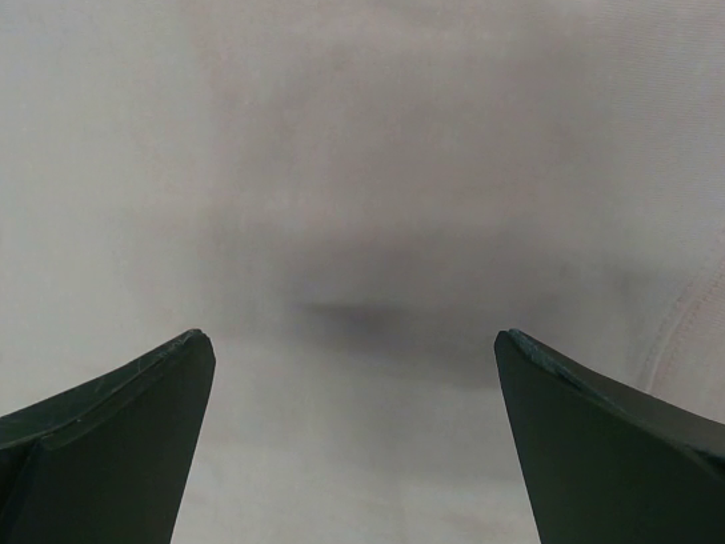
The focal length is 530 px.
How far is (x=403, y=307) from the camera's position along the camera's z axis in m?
0.168

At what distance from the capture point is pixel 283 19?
14.6 cm

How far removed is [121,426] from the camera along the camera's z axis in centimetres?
9.3

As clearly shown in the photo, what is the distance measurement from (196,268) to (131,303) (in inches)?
1.26

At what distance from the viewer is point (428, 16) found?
139mm

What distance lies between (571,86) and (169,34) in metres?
0.115

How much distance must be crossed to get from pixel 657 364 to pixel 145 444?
0.469 feet

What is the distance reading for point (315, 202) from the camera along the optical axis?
162 millimetres

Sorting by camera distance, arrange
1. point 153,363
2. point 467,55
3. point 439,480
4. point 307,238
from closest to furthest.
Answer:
1. point 153,363
2. point 467,55
3. point 307,238
4. point 439,480

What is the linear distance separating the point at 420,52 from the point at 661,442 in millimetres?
112

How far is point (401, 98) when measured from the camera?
14.7 cm

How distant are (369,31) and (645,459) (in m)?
0.121

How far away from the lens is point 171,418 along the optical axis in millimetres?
116

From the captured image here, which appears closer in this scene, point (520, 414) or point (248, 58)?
point (520, 414)

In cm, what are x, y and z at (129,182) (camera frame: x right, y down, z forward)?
(-7.7, -3.0, 17.3)

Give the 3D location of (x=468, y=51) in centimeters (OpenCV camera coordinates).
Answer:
(2.8, -5.9, 14.0)

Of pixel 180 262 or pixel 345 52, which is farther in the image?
pixel 180 262

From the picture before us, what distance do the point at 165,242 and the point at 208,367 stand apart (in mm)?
55

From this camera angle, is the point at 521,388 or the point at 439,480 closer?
the point at 521,388

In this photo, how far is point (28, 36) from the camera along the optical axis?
6.43 inches

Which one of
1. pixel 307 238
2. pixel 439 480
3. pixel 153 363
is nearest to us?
pixel 153 363

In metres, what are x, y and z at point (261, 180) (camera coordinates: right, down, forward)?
(-0.031, -0.028, 0.163)

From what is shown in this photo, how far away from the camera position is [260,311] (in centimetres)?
17.9
